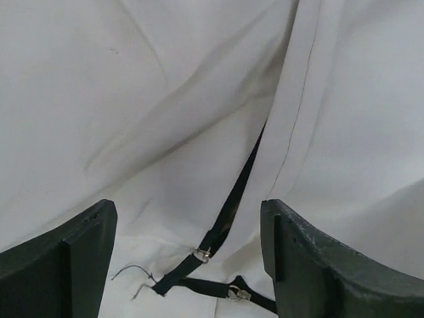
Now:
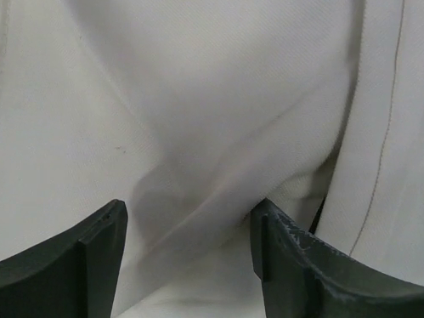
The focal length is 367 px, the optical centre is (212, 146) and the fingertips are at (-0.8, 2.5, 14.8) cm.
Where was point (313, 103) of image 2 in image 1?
[267, 19]
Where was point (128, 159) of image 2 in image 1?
[120, 60]
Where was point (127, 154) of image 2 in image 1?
[119, 56]
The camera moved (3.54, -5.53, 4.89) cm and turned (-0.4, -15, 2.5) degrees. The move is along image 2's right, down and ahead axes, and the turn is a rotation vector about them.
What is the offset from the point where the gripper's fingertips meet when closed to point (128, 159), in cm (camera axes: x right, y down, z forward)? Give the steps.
Same point in image 1: (120, 60)
Lens distortion: small
Without the rotation = (120, 60) rotated by (0.4, 15, -2.5) degrees = (214, 62)
Shift in y = 62 - 159 = -97 px
Pixels from centre = 62 - 146 = -84 px
Depth = (focal length * move down - pixels from centre * move ahead) / shift = (367 * (-5.53) - (-84) * 4.89) / (-97) = (-2029.51 - (-410.76)) / (-97) = -1618.75 / (-97) = 16.7 cm
Right of the camera = (x - centre x) * depth / focal length = (128 - 212) * 16.7 / 367 = -3.8 cm
Down from the camera = (y - centre y) * depth / focal length = (159 - 146) * 16.7 / 367 = 0.6 cm
Offset = (right, down, depth) - fingertips = (-3.8, 0.6, 16.7) - (-0.8, 2.5, 14.8) = (-3.0, -1.9, 1.9) cm
Between the fingers? no
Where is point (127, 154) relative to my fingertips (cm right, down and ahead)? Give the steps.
Same point in image 1: (119, 56)
Lens distortion: small
Without the rotation = (119, 56) rotated by (0.4, 15, -2.5) degrees = (213, 58)
Shift in y = 58 - 154 = -96 px
Pixels from centre = 58 - 146 = -88 px
Depth = (focal length * move down - pixels from centre * move ahead) / shift = (367 * (-5.53) - (-88) * 4.89) / (-96) = (-2029.51 - (-430.32)) / (-96) = -1599.19 / (-96) = 16.7 cm
Right of the camera = (x - centre x) * depth / focal length = (127 - 212) * 16.7 / 367 = -3.9 cm
Down from the camera = (y - centre y) * depth / focal length = (154 - 146) * 16.7 / 367 = 0.4 cm
Offset = (right, down, depth) - fingertips = (-3.9, 0.4, 16.7) - (-0.8, 2.5, 14.8) = (-3.1, -2.1, 1.9) cm
Between the fingers? no
